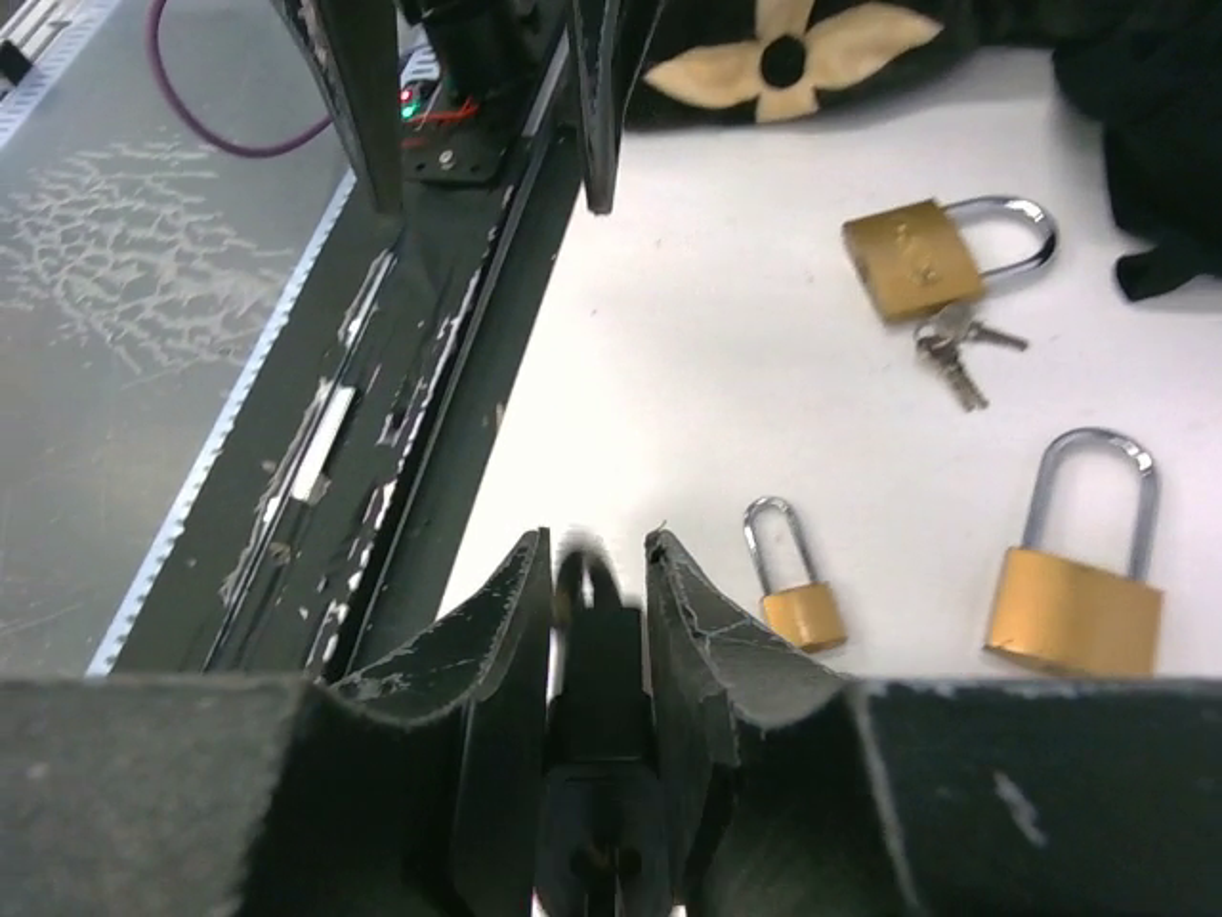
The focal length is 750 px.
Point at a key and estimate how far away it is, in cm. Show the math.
Location: (940, 348)
Edge pixels: (927, 333), (985, 407)
Size in the image = √((985 - 927)² + (407 - 333)²) = 94 px
Physical size ≈ 4.5 cm
Distance = focal length · physical size / size in the image = 750 · 4.5 / 94 = 35.9 cm
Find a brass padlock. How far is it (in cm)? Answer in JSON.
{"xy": [1066, 616], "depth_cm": 28.8}
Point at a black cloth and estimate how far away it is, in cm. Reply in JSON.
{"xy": [1152, 85], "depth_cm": 32.4}
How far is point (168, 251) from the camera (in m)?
0.51
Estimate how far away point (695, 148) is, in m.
0.46
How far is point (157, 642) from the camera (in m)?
0.37
